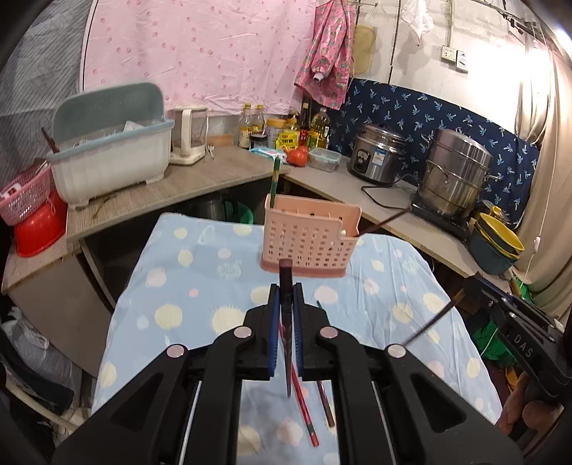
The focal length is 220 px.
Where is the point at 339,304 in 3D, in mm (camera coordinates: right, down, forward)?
(104, 141, 405)

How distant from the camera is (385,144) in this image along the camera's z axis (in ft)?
2.786

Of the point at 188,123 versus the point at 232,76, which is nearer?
the point at 188,123

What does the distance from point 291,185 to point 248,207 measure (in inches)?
9.58

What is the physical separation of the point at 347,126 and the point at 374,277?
1.081m

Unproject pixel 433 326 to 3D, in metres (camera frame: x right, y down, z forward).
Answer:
(0.314, 0.201, 0.360)

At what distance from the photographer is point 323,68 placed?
93.2 cm

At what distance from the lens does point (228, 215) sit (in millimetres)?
925

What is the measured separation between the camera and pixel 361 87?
3.371 ft

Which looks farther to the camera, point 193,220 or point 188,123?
point 188,123

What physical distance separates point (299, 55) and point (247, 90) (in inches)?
17.17

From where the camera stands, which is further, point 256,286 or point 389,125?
point 389,125

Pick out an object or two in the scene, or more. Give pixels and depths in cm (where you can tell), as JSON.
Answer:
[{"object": "green chopstick", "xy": [274, 182]}, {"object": "dish rack", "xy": [111, 150], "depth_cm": 41.0}, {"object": "pink perforated holder", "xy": [307, 236], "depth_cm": 40.3}]

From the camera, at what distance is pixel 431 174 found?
0.691 meters

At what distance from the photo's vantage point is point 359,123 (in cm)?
115.2

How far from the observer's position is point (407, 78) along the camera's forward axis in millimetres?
905

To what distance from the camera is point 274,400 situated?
0.793ft

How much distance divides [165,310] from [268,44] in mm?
1227
